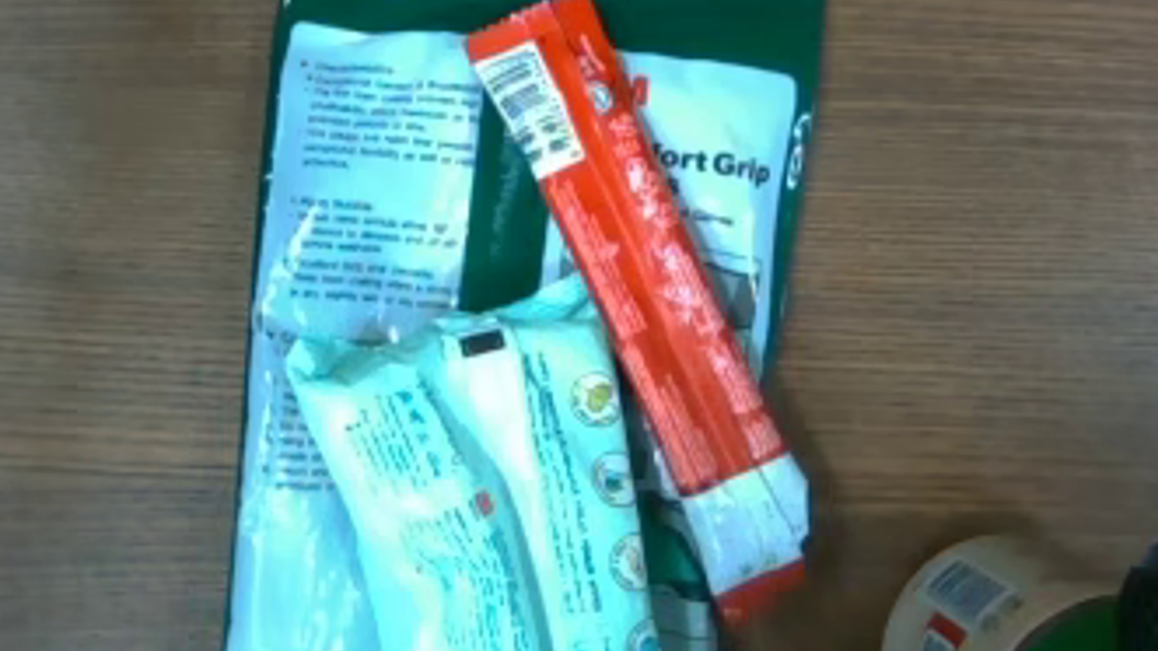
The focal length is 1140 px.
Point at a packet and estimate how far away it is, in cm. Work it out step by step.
Position in the image: (467, 428)
Edges: (368, 582), (638, 525)
Apparent size = sqrt((638 - 368)**2 + (582 - 525)**2) = 276 px
True size ~ 6.4 cm
Depth = focal length * true size / apparent size = 1140 * 6.4 / 276 = 26.4 cm
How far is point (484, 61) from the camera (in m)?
0.28
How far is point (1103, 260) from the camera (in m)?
0.31
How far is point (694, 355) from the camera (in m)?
0.27
